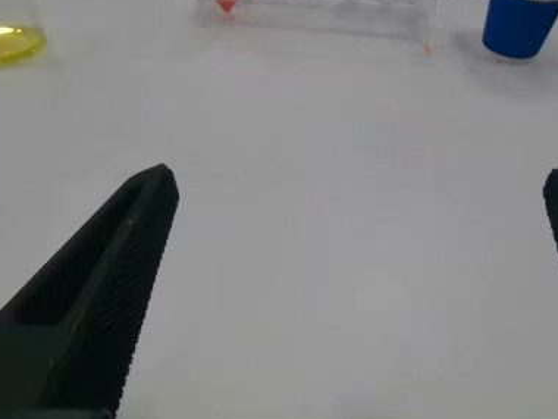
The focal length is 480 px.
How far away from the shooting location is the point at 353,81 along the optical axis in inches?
16.92

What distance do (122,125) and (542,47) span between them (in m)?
0.433

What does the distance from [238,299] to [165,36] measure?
1.061ft

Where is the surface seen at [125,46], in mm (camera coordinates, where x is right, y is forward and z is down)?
(-144, 465, -155)

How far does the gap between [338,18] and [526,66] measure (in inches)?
7.87

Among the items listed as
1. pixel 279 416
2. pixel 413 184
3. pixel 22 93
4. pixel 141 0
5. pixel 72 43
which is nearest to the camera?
pixel 279 416

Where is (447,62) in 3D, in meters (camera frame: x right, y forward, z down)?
(0.168, 0.459, -0.147)

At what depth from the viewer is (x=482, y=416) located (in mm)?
217

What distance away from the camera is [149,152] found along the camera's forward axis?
0.353 meters

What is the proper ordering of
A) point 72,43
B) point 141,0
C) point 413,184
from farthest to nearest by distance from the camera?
point 141,0
point 72,43
point 413,184

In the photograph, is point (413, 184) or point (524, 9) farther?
point (524, 9)

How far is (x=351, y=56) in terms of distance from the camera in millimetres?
464

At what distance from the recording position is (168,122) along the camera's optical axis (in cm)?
37.9

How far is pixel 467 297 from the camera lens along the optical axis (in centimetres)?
26.4

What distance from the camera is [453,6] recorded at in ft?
1.848

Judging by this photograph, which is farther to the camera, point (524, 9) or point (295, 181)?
point (524, 9)

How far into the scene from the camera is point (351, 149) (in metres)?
0.359

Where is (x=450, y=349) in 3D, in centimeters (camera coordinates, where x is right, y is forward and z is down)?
(9.0, 24.2, 7.3)

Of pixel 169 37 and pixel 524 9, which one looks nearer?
pixel 524 9

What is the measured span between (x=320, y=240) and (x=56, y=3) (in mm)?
428

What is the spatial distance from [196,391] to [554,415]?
0.563 feet

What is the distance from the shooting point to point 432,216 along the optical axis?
12.19 inches

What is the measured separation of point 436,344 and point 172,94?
0.947 ft
